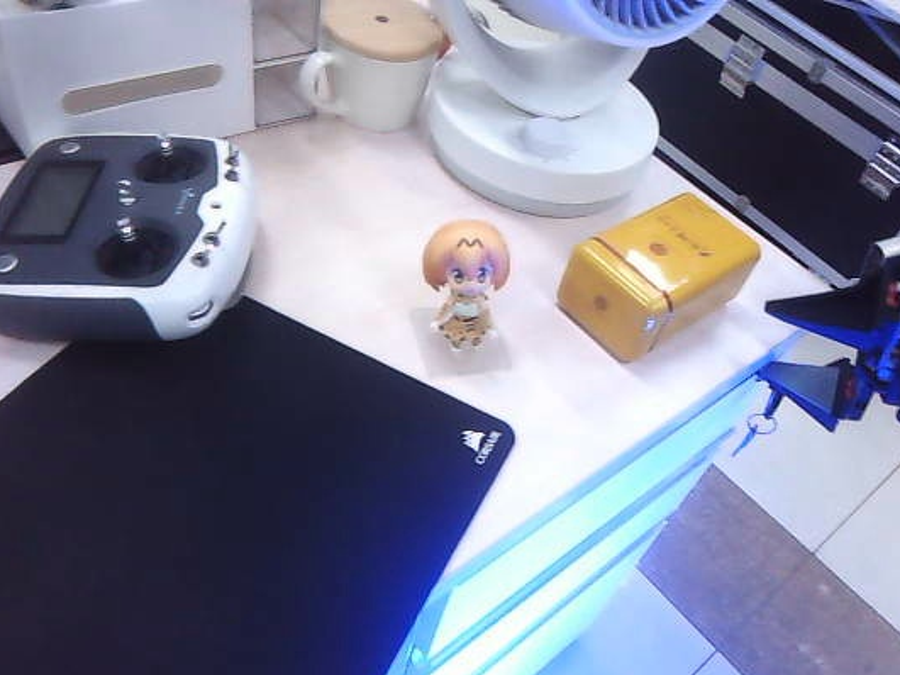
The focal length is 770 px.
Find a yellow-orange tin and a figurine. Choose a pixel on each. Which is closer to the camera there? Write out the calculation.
Yellow-orange tin: pixel (650, 275), depth ~ 54.1 cm
Figurine: pixel (465, 258), depth ~ 47.3 cm
Depths: 47.3 < 54.1
Closer: figurine
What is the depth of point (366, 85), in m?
0.648
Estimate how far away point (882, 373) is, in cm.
57.6
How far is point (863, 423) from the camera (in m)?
1.645
